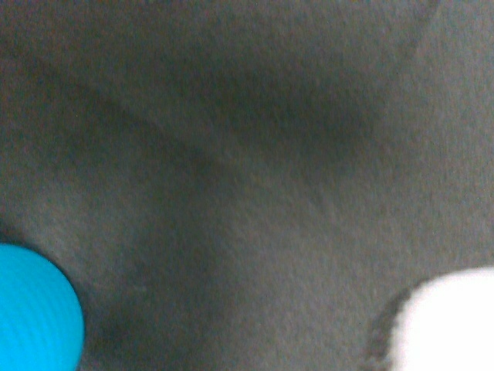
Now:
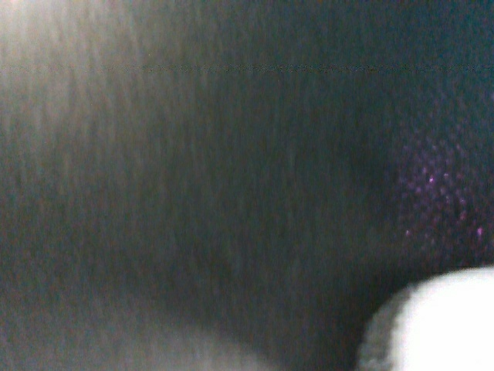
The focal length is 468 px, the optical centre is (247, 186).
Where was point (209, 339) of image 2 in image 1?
out of view
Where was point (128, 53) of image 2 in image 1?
out of view
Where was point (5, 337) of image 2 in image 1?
out of view
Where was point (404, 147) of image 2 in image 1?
out of view
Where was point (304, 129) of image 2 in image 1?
out of view
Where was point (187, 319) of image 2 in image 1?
out of view
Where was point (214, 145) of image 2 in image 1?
out of view
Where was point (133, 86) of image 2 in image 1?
out of view
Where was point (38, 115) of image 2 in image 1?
out of view
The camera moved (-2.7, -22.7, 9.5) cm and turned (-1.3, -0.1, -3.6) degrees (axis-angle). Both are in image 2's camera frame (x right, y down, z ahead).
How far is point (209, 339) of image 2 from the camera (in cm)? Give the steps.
Same point in image 1: out of view, so can't triangulate
Depth ≈ 7.0 cm
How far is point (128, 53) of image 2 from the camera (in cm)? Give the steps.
Same point in image 1: out of view, so can't triangulate
Depth ≈ 6.9 cm
